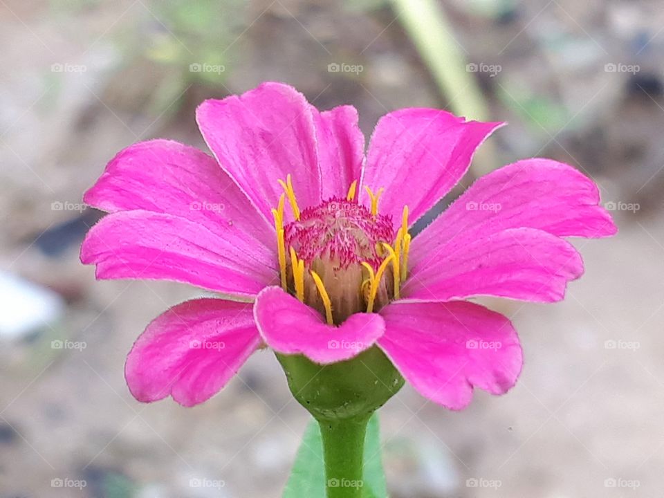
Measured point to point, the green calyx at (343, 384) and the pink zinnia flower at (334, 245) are 1.5 centimeters apart.
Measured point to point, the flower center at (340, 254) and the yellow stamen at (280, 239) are 0.6 centimeters apart.
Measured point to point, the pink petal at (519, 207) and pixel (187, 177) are 3.7 centimeters apart.
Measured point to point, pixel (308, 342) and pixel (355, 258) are 1.7 centimeters apart.
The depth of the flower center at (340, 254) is 13.0 centimeters.
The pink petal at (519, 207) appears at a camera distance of 13.4 centimeters.
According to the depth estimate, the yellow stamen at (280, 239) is 13.0 centimeters from the camera.
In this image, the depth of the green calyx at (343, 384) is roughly 12.3 centimeters.
